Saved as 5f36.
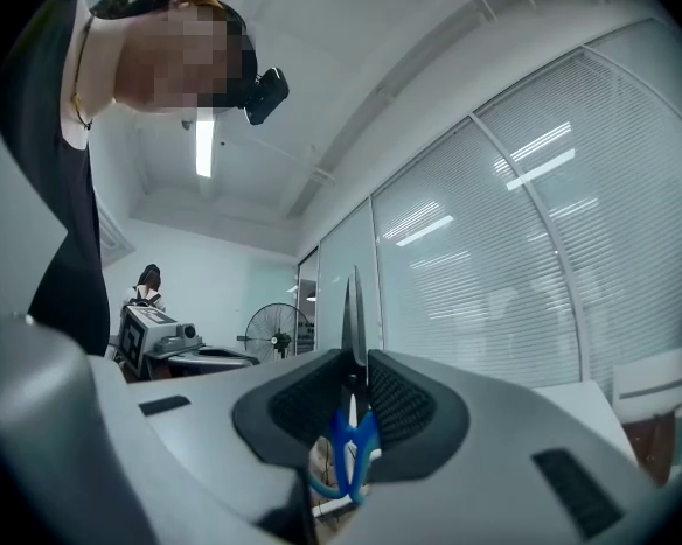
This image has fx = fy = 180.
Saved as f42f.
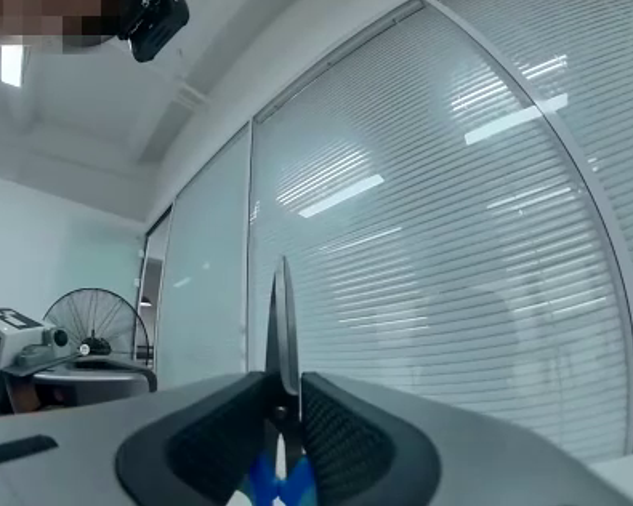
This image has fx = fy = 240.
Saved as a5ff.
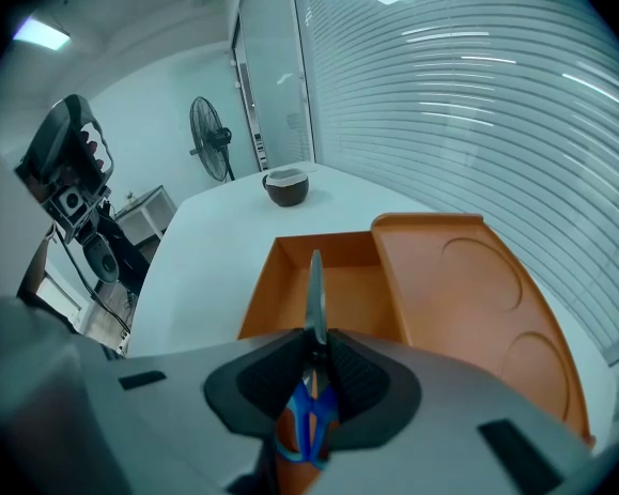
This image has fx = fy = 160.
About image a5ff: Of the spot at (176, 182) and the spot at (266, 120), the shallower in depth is the spot at (266, 120).
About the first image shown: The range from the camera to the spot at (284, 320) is 1.85 m.
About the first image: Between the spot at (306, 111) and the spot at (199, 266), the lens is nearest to the spot at (306, 111).
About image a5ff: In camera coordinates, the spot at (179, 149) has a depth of 1.68 m.
